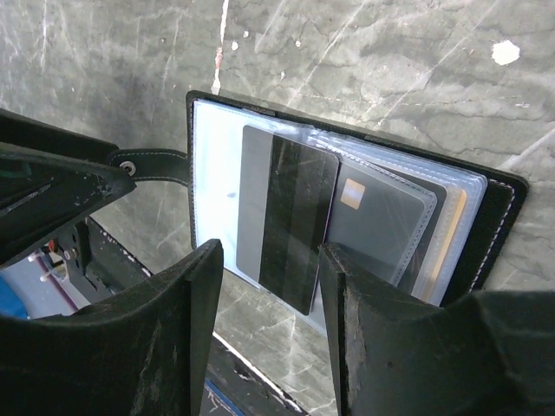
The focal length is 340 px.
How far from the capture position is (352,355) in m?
0.078

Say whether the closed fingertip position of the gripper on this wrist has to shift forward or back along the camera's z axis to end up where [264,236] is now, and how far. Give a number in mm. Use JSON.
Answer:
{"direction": "forward", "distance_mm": 25}

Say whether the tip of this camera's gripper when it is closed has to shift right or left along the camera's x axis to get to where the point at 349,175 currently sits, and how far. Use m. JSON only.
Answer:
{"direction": "right", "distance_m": 0.029}

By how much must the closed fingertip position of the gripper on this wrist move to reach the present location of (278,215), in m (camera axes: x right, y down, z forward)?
(0.001, -0.012, 0.014)

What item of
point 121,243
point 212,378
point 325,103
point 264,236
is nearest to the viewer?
point 325,103

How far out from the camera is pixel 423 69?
0.118m

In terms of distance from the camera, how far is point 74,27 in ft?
0.771

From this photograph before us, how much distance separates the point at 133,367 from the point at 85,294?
38.8 centimetres

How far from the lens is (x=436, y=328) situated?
0.042 metres

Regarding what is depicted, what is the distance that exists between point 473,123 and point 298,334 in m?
0.146

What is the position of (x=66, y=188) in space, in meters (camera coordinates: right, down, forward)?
(-0.122, -0.010, 0.189)

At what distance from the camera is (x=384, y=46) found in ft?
0.404

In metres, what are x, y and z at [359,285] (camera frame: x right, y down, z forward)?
(0.020, 0.021, 0.090)

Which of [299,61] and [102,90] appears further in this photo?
[102,90]

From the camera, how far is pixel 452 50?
111 mm

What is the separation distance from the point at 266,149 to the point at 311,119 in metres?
0.024

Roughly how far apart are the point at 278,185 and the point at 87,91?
0.619 feet

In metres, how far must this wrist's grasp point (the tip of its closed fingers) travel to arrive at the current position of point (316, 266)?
0.024

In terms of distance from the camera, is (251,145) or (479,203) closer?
(479,203)

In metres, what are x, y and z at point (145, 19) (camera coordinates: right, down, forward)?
(-0.078, -0.105, 0.191)

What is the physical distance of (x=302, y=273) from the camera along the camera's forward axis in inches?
6.56

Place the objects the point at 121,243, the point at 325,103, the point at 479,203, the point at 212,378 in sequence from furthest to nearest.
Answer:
the point at 121,243
the point at 212,378
the point at 325,103
the point at 479,203

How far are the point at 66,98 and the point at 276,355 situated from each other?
10.18 inches

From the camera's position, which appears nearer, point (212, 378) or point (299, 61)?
point (299, 61)

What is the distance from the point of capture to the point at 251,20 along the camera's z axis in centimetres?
15.1

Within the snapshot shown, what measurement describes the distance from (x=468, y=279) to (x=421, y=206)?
0.034 meters

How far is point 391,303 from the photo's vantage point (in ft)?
0.249
